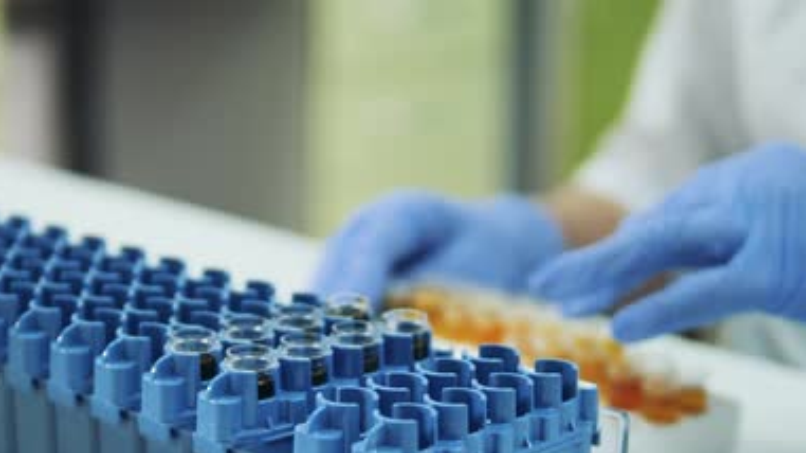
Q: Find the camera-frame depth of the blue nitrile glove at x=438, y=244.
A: 132 centimetres or so.
